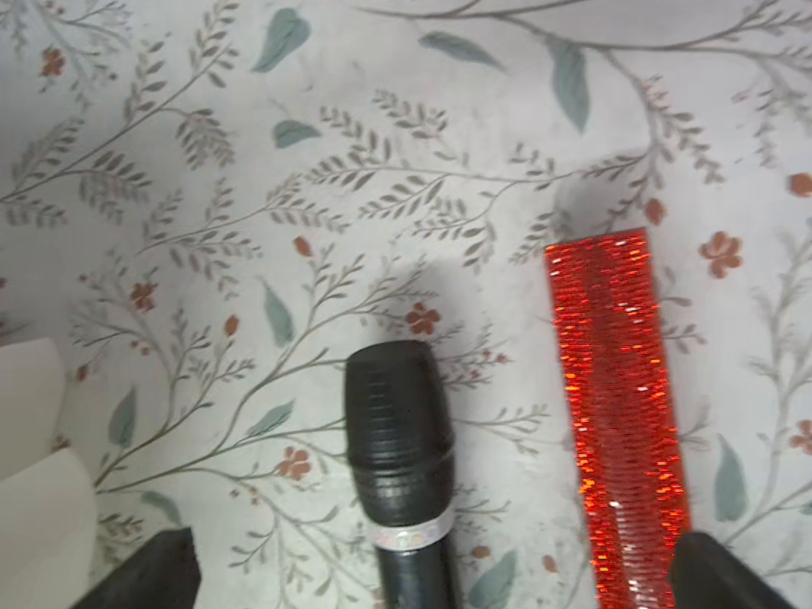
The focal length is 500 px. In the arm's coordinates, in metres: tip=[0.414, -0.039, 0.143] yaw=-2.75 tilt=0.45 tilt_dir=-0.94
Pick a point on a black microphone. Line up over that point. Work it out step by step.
Black microphone: pixel (398, 430)
Going straight down, the gripper lands at: (470, 392)
Offset right in the picture ≈ -0.025 m
Offset up in the picture ≈ -0.005 m
Picture right, in the arm's axes = (cos(yaw), sin(yaw)) = (cos(-2.75), sin(-2.75)) = (-0.924, -0.382)
Picture up, in the arm's axes = (-sin(yaw), cos(yaw)) = (0.382, -0.924)
Move = offset right × picture right + offset up × picture up = -0.025 × (-0.924, -0.382) + (-0.005) × (0.382, -0.924) = (0.021, 0.014) m
Goal = tip + move = (0.414, -0.039) + (0.021, 0.014) = (0.435, -0.025) m
Distance to move = √(0.021² + 0.014²) = 0.025 m
Lined up to begin with (within 0.02 m)? 0.025 ≥ 0.02, so no
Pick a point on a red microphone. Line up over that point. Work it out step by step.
Red microphone: pixel (613, 384)
Going straight down, the gripper lands at: (470, 392)
Offset right in the picture ≈ 0.056 m
Offset up in the picture ≈ 0.012 m
Picture right, in the arm's axes = (cos(yaw), sin(yaw)) = (cos(-2.75), sin(-2.75)) = (-0.924, -0.382)
Picture up, in the arm's axes = (-sin(yaw), cos(yaw)) = (0.382, -0.924)
Move = offset right × picture right + offset up × picture up = 0.056 × (-0.924, -0.382) + 0.012 × (0.382, -0.924) = (-0.047, -0.032) m
Goal = tip + move = (0.414, -0.039) + (-0.047, -0.032) = (0.367, -0.071) m
Distance to move = √((-0.047)² + (-0.032)²) = 0.057 m
Lined up to begin with (within 0.02 m)? 0.057 ≥ 0.02, so no
